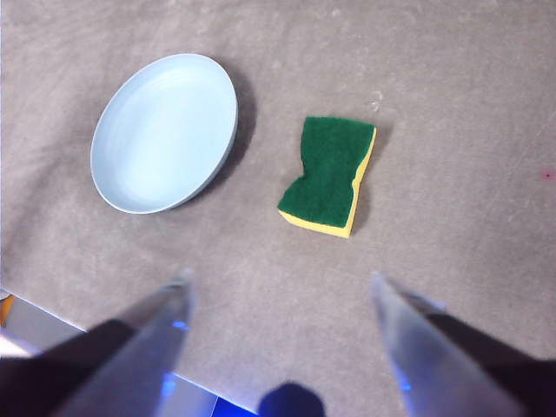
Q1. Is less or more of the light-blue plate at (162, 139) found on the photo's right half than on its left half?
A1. Less.

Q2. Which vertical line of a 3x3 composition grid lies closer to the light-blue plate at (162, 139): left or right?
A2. Left.

